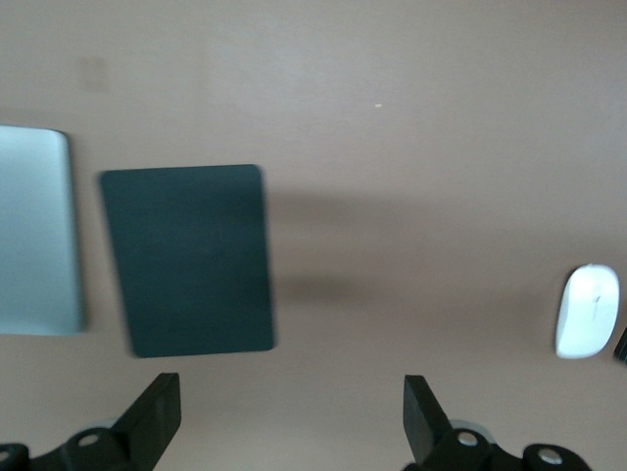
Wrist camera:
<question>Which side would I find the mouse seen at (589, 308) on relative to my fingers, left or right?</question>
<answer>Easy: right.</answer>
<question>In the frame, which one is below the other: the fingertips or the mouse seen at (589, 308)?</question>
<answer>In the frame, the fingertips are below the mouse seen at (589, 308).</answer>
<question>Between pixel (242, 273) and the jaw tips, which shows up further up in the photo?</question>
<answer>Pixel (242, 273) is further up in the photo.</answer>
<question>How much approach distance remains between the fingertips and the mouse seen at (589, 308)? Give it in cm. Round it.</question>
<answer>Roughly 25 centimeters ahead of the tips.</answer>
